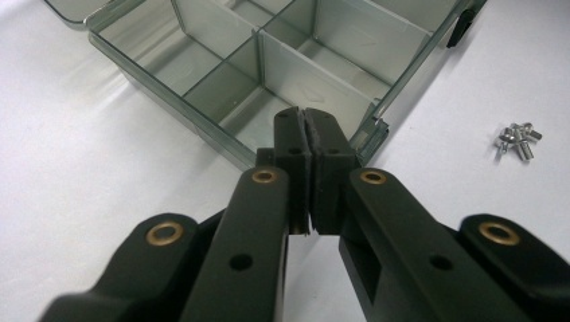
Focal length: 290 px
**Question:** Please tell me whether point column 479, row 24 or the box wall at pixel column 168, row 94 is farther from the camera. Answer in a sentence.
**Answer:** Ranking point column 479, row 24 and the box wall at pixel column 168, row 94 by depth, the farther comes out as point column 479, row 24.

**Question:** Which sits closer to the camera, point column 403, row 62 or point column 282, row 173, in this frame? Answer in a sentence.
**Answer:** Measured from the camera, the closer of point column 403, row 62 and point column 282, row 173 is point column 282, row 173.

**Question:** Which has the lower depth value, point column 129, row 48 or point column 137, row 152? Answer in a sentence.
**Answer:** Looking at point column 129, row 48 and point column 137, row 152, the camera sits closer to point column 137, row 152.

